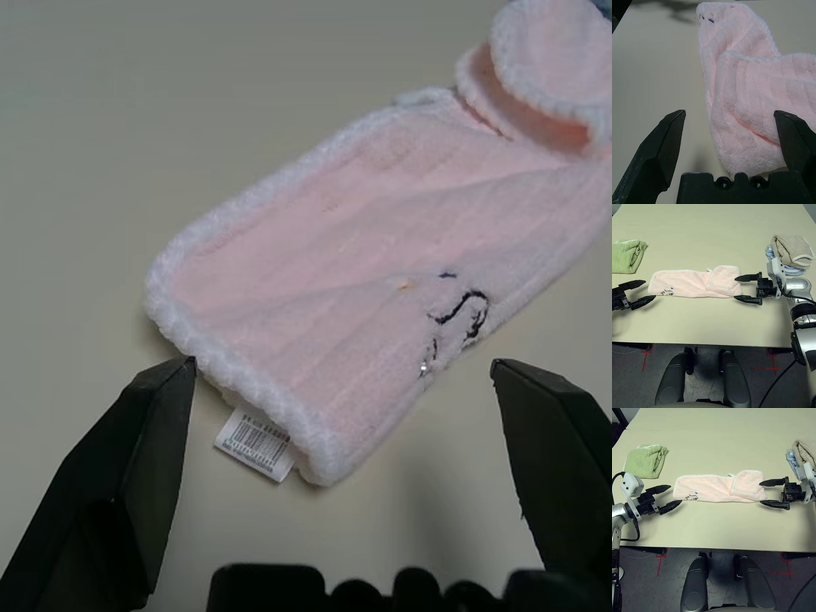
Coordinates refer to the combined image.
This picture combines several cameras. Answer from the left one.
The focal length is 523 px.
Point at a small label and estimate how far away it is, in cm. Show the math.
Location: (258, 444)
Opposite edges: (224, 424), (291, 464)
Size in pixels = sqrt((291 - 224)**2 + (464 - 424)**2) = 78 px
True size ~ 2.4 cm
Distance from the camera = focal length * true size / size in pixels = 523 * 2.4 / 78 = 16.1 cm
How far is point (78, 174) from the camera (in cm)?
24.4
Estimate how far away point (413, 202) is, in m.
0.21
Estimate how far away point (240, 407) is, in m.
0.16
